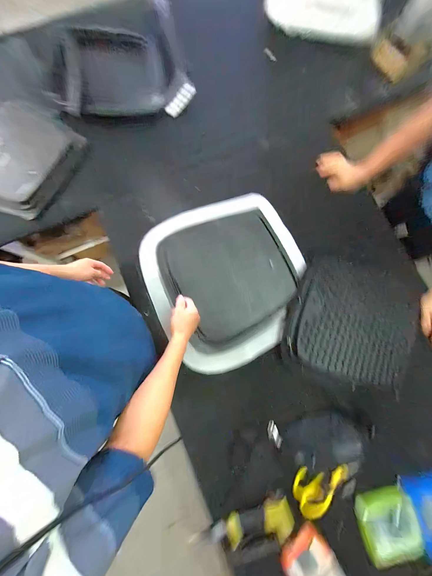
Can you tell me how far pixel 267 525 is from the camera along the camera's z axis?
1.812ft

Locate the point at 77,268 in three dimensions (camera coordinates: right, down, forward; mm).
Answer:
(-478, -66, 692)

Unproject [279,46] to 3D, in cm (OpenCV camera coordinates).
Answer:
(30.4, -115.2, 95.8)

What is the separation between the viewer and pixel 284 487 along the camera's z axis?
1.873ft

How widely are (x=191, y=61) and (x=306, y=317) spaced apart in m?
1.506

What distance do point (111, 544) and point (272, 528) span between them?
563 mm

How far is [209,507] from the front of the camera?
584 mm

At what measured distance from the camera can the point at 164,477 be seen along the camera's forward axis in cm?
60.8

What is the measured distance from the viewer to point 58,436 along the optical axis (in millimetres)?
211

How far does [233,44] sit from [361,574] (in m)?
2.150

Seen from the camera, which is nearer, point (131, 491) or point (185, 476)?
point (131, 491)

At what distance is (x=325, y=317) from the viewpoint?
0.636 m

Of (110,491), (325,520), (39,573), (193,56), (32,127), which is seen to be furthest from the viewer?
(193,56)

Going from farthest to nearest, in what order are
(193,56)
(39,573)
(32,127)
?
1. (193,56)
2. (32,127)
3. (39,573)

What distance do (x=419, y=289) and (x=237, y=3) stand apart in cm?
140.9

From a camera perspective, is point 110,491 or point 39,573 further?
point 110,491

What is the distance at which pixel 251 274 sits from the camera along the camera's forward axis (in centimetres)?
74.2

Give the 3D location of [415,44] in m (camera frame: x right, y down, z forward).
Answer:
(0.799, -0.976, 0.805)

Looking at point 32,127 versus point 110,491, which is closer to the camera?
point 110,491

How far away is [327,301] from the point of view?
25.39 inches

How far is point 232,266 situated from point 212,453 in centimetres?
61.1

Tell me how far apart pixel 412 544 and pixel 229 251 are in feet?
3.164

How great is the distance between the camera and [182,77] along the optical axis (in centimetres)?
76.3
